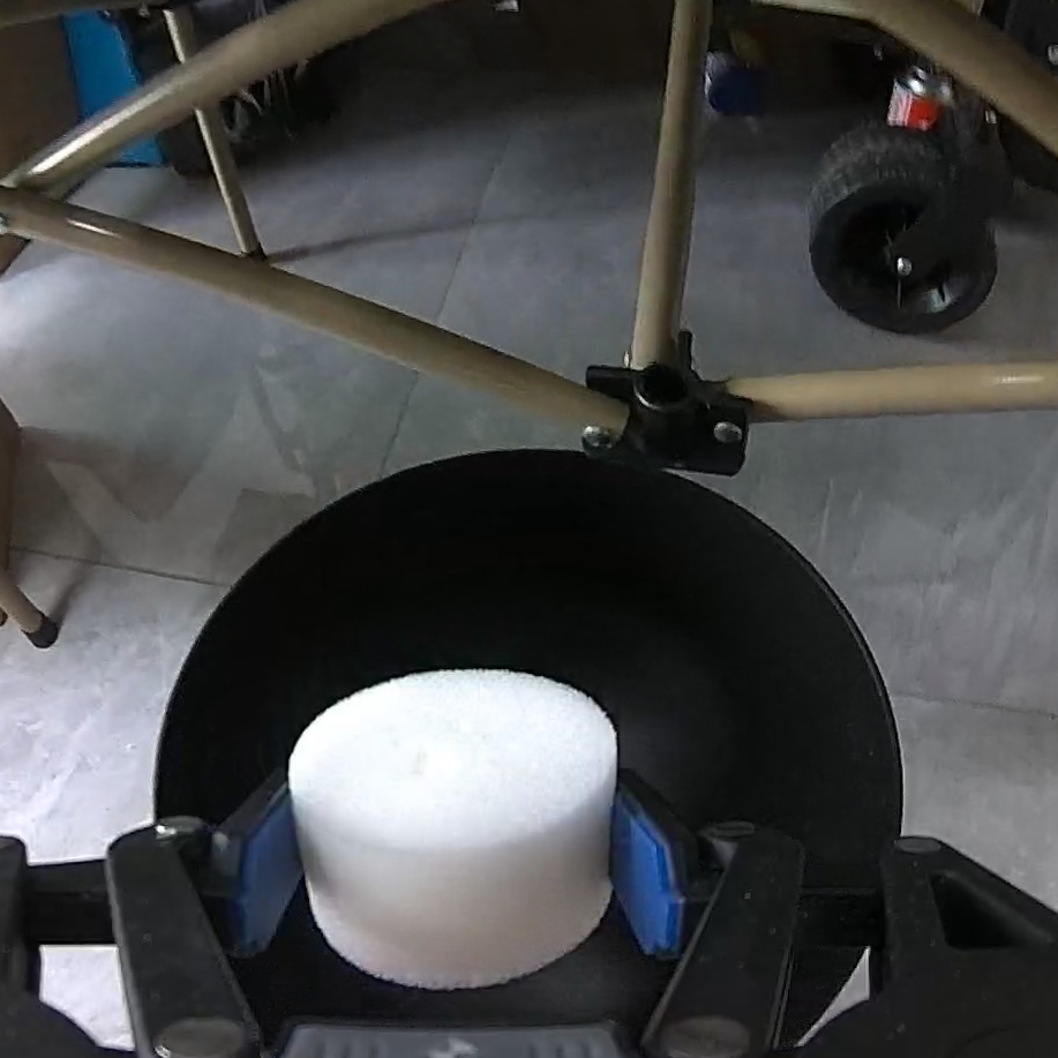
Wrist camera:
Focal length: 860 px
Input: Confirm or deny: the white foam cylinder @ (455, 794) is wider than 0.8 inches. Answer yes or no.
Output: yes
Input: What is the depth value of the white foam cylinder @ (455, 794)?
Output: approximately 4.6 inches
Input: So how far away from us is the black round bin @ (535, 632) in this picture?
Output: approximately 13.3 inches
